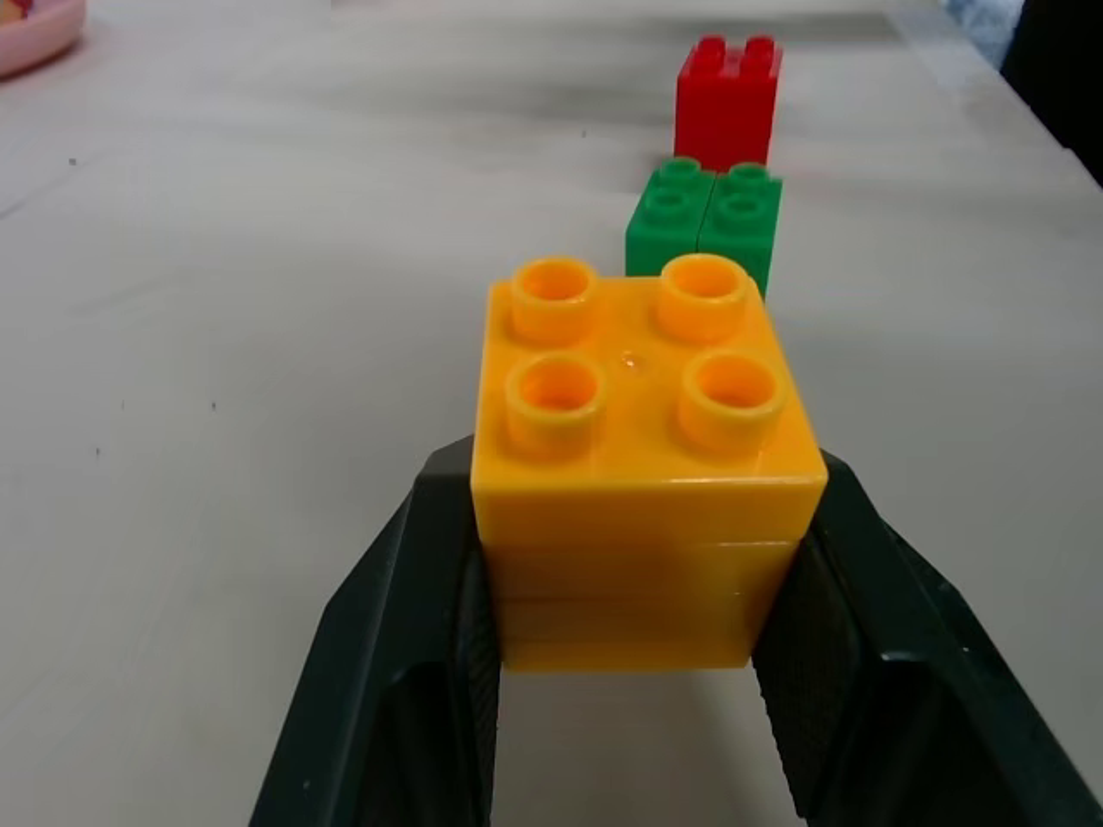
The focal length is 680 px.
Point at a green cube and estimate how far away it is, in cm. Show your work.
Location: (667, 216)
Endpoints: (634, 210), (698, 227)
Size in the image = sqrt((698 - 634)^2 + (227 - 210)^2) = 66 px
Actual size ≈ 1.6 cm
Distance from the camera = focal length * actual size / size in the image = 680 * 1.6 / 66 = 16.5 cm
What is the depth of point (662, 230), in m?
0.16
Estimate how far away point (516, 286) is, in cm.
7.8
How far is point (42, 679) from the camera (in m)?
0.12
